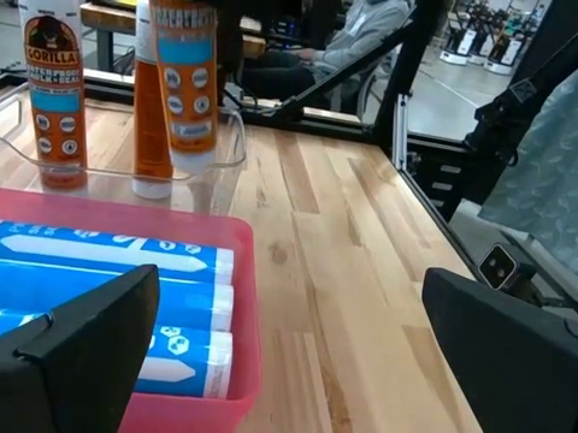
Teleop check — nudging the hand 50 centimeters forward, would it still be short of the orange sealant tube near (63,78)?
no
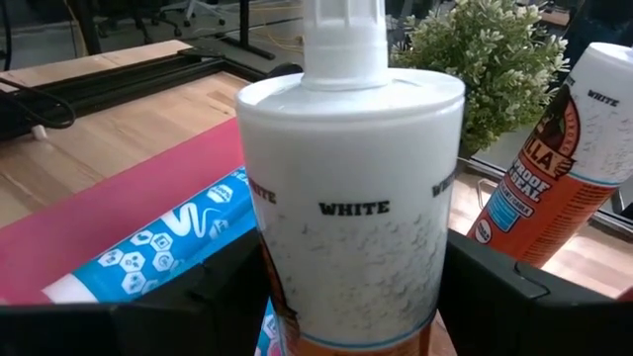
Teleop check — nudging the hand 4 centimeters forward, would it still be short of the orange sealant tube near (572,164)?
yes
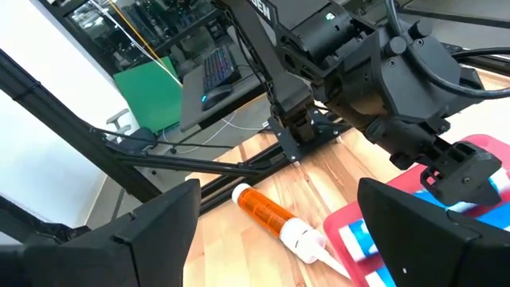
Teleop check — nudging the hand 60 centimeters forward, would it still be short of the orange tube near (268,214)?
no
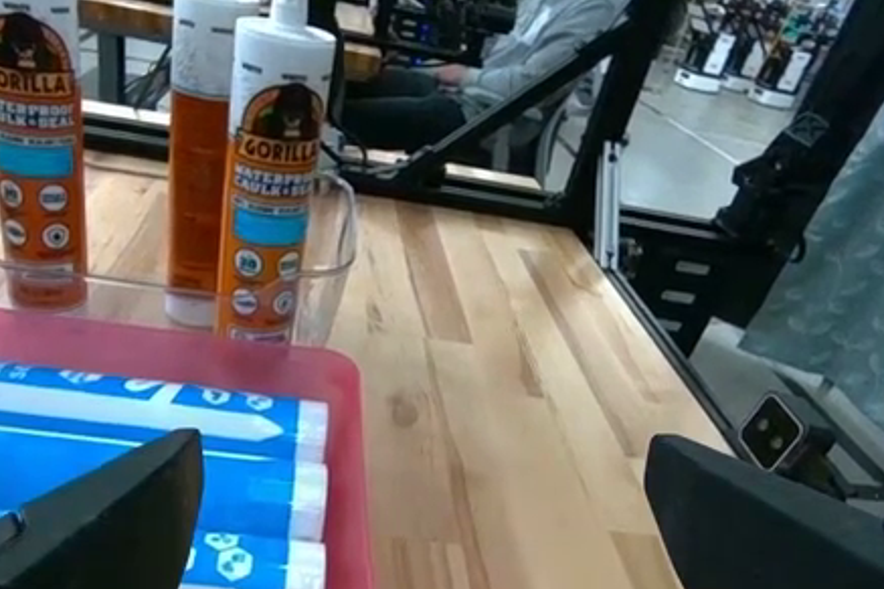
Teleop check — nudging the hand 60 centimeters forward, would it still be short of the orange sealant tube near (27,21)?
no
